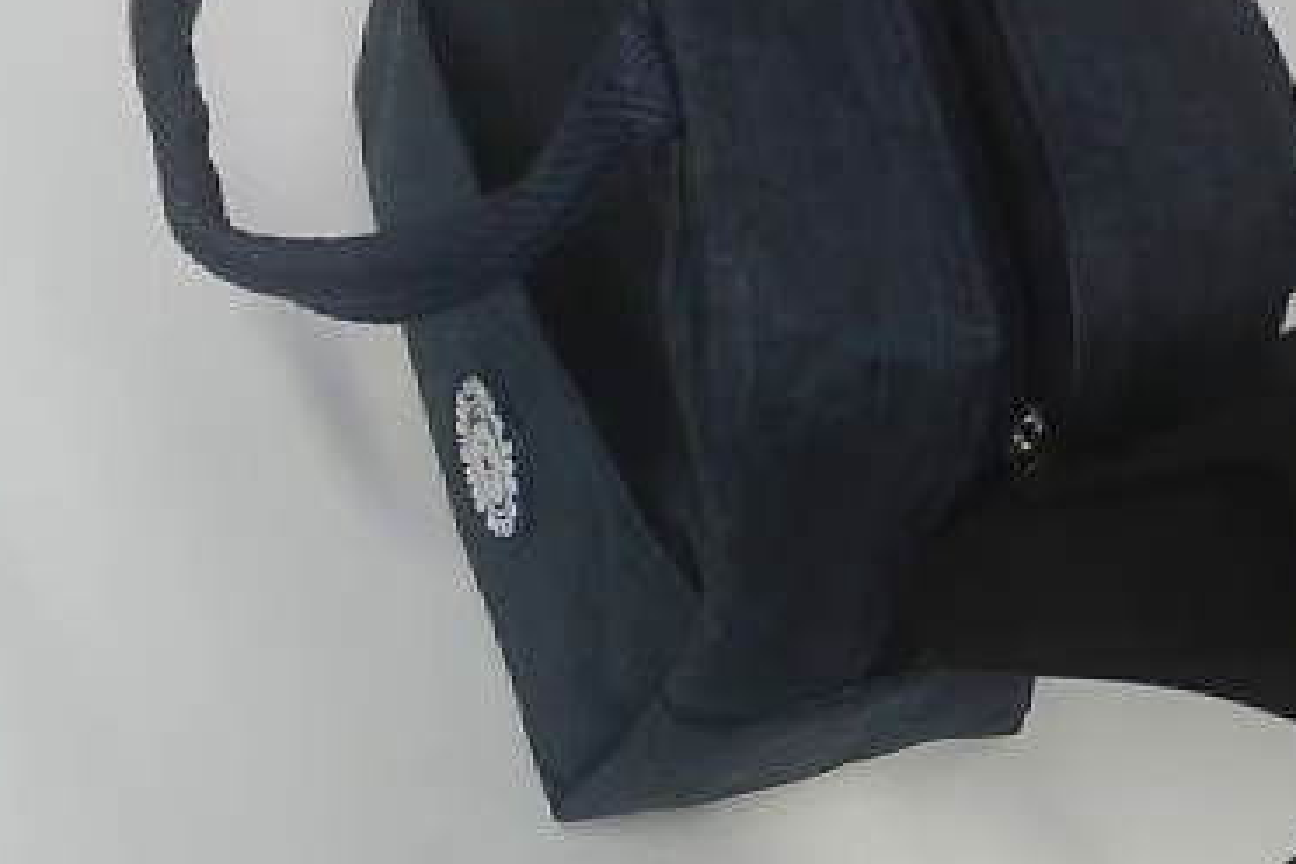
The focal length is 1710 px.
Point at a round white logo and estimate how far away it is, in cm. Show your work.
Position in the image: (489, 447)
Endpoints: (469, 382), (509, 533)
Size in pixels = √((509 - 469)² + (533 - 382)²) = 156 px
Actual size ≈ 3.4 cm
Depth = focal length · actual size / size in pixels = 1710 · 3.4 / 156 = 37.3 cm
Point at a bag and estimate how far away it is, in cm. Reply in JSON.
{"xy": [837, 162], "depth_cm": 26.0}
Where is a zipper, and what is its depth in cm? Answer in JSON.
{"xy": [984, 88], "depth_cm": 27.2}
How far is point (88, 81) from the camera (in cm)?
47.9
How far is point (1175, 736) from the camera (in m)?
0.438
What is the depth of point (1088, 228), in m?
0.267
